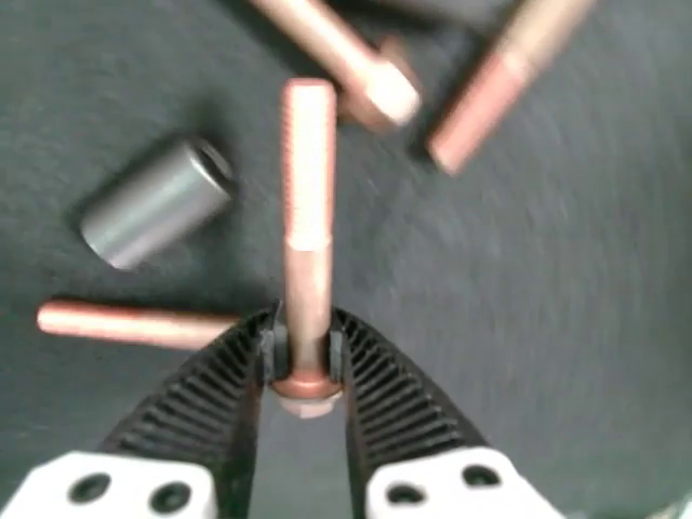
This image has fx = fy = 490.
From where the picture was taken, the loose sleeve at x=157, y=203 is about 11.1 cm away.
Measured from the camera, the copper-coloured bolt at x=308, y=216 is 10.2 cm away.
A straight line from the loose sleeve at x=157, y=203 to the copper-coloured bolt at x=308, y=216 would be 3.6 cm long.
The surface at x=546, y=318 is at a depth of 15.5 cm.
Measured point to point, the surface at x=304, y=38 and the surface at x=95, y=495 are 9.3 cm apart.
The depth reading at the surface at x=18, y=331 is 14.1 cm.
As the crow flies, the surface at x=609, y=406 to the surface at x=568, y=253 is 7.2 cm.
